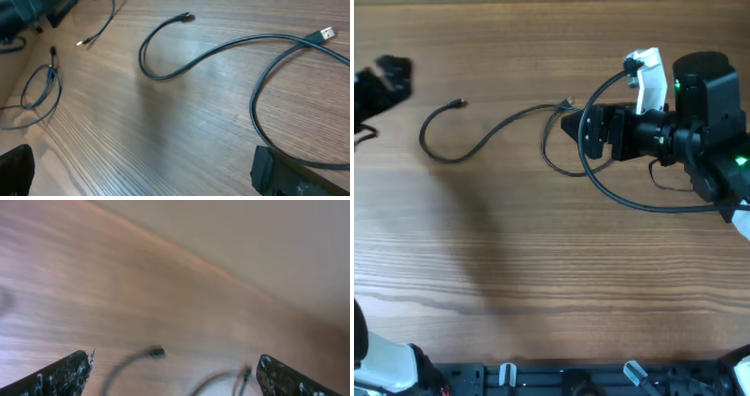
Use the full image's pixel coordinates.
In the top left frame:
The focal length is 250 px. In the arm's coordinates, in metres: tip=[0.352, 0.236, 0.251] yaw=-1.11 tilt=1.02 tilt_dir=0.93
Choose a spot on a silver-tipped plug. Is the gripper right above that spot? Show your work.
Silver-tipped plug: at (326, 33)
Spot straight below the gripper: (280, 174)
Offset right in the picture ≈ 0.084 m
Offset up in the picture ≈ 0.160 m
Picture right, in the arm's axes = (cos(yaw), sin(yaw)) = (cos(-1.11), sin(-1.11)) = (0.445, -0.896)
Picture up, in the arm's axes = (-sin(yaw), cos(yaw)) = (0.896, 0.445)
Move = offset right × picture right + offset up × picture up = 0.084 × (0.445, -0.896) + 0.160 × (0.896, 0.445) = (0.181, -0.004) m
New position = tip + move = (0.352, 0.236) + (0.181, -0.004) = (0.533, 0.232) m
Length of the move = √(0.181² + (-0.004)²) = 0.181 m
Lined up (within 0.02 m)? 0.181 ≥ 0.02, so no
